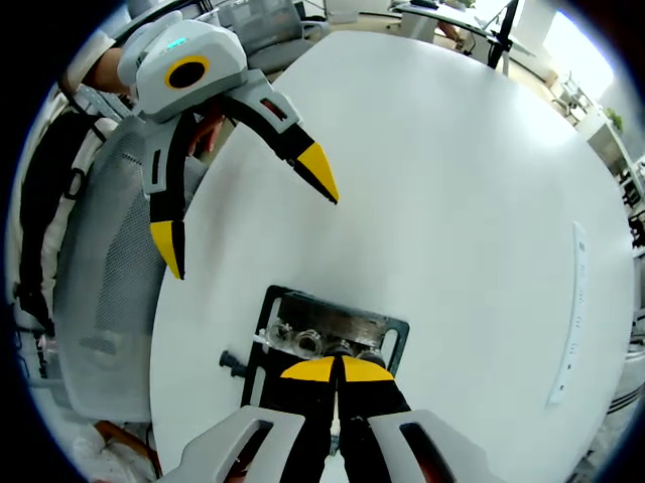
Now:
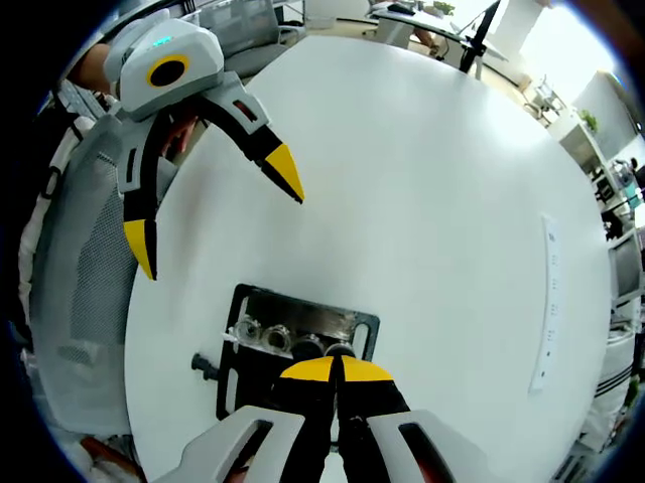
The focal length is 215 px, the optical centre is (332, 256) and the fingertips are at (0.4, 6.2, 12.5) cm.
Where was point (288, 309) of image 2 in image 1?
[321, 314]
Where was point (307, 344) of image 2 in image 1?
[338, 349]
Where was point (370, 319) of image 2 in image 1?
[399, 325]
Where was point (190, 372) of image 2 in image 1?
[218, 368]
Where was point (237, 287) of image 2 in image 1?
[269, 288]
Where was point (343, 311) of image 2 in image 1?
[375, 318]
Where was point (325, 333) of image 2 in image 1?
[355, 339]
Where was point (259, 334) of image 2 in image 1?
[290, 337]
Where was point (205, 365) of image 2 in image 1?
[233, 363]
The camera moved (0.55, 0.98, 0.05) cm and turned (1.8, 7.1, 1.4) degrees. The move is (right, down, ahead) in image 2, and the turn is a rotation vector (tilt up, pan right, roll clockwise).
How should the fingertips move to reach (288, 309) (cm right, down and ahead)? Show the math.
Match in image 1: (321, 314)
Lens distortion: small
Without the rotation = (321, 314) rotated by (-1.8, -7.1, -1.4) degrees = (295, 323)
Shift in y = 323 - 309 = 14 px
Pixels from centre = 323 - 256 = 67 px
Depth = (focal length * move down - pixels from centre * move ahead) / shift = (215 * 0.98 - 67 * 0.05) / 14 = (210.7 - 3.35) / 14 = 207.35 / 14 = 14.8 cm
Right of the camera = (x - centre x) * depth / focal length = (288 - 332) * 14.8 / 215 = -3.0 cm
Down from the camera = (y - centre y) * depth / focal length = (309 - 256) * 14.8 / 215 = 3.6 cm
From the fingertips = (right, down, depth) - fingertips = (-3.0, 3.6, 14.8) - (0.4, 6.2, 12.5) = (-3.4, -2.6, 2.3) cm
Would the fingertips close on that exact spot? no
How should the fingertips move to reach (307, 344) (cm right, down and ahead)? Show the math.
Match in image 1: (338, 349)
Lens distortion: small
Without the rotation = (338, 349) rotated by (-1.8, -7.1, -1.4) degrees = (314, 358)
Shift in y = 358 - 344 = 14 px
Pixels from centre = 358 - 256 = 102 px
Depth = (focal length * move down - pixels from centre * move ahead) / shift = (215 * 0.98 - 102 * 0.05) / 14 = (210.7 - 5.1) / 14 = 205.6 / 14 = 14.7 cm
Right of the camera ~ -1.8 cm
Down from the camera ~ 6.5 cm
From the fingertips = (right, down, depth) - fingertips = (-1.8, 6.5, 14.7) - (0.4, 6.2, 12.5) = (-2.2, 0.3, 2.2) cm
Would the fingertips close on that exact spot? no
